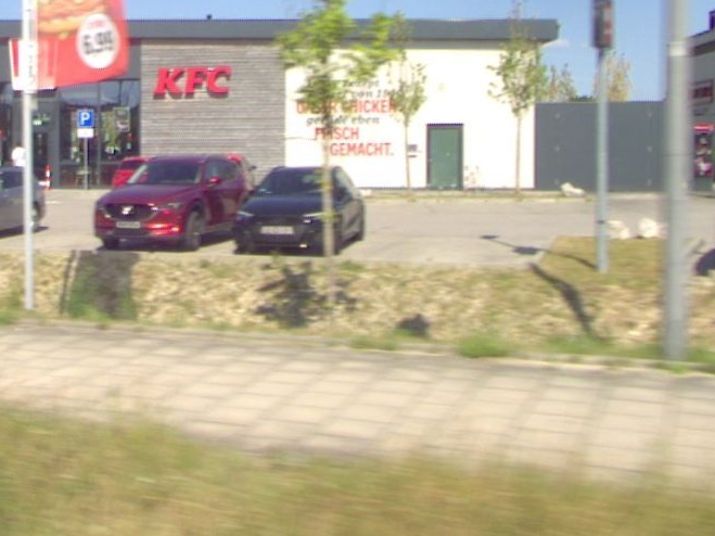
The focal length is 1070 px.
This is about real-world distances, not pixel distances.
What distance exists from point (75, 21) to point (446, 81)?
2860 cm

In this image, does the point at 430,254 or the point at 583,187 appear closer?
the point at 430,254

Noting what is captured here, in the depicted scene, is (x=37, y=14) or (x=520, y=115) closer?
(x=37, y=14)

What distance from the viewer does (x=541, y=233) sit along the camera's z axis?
2325 cm

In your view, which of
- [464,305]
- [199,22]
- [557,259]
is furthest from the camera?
[199,22]

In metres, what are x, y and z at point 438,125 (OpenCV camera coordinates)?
(2.78, -4.93, 39.88)

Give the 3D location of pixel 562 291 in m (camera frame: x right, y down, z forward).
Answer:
(2.64, 0.27, 15.55)

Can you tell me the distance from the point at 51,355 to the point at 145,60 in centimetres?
3315

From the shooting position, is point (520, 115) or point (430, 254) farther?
point (520, 115)

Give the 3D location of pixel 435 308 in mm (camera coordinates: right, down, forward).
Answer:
(993, 516, 15369)

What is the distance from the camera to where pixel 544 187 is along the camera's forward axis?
40079mm

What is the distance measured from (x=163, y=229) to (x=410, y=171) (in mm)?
22238

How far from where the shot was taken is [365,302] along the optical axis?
15.6m

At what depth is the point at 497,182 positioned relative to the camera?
131 feet

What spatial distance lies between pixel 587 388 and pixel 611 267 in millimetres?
9798

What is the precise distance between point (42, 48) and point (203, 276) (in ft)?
17.7

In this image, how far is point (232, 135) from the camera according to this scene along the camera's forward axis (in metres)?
39.7

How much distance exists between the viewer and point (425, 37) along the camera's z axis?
39166 mm

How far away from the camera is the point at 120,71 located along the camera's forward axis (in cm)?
1188

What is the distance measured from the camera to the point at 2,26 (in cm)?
3894

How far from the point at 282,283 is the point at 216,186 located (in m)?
4.19

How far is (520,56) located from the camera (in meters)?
34.9

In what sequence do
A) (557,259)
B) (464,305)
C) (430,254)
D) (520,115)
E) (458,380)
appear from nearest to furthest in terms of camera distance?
(458,380) < (464,305) < (557,259) < (430,254) < (520,115)
